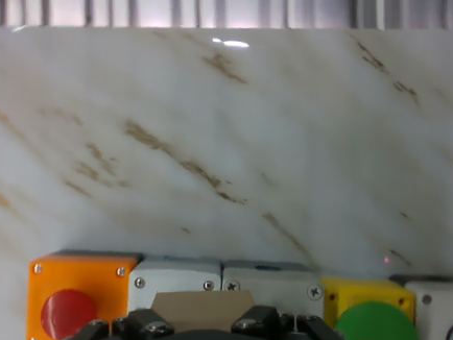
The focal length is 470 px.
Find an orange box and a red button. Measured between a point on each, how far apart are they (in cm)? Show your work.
Orange box: pixel (93, 274), depth ≈ 36.3 cm
Red button: pixel (69, 308), depth ≈ 34.1 cm
Offset across the image ≈ 2.3 cm
Depth offset = 36.3 - 34.1 = 2.2 cm
Total distance = √(offset across the image² + depth offset²) = √(2.3² + 2.2²) = 3.2 cm
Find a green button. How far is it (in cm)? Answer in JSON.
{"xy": [376, 324], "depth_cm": 33.5}
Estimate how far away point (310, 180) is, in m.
0.422
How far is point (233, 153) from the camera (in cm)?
42.4
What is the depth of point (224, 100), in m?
0.425
